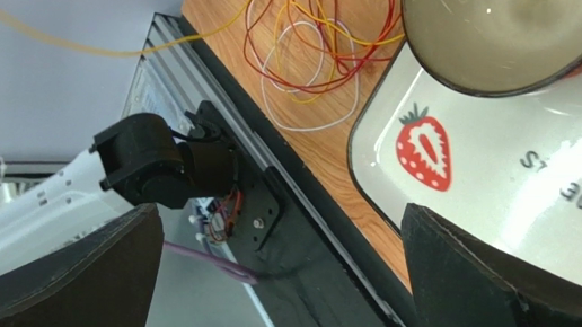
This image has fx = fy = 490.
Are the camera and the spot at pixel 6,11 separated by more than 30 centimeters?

Yes.

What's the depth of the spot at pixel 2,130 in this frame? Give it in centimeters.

72.7 centimeters.

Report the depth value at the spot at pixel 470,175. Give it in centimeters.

34.5 centimeters.

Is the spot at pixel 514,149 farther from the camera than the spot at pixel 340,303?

No.

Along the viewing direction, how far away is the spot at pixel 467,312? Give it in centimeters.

9.5 centimeters.

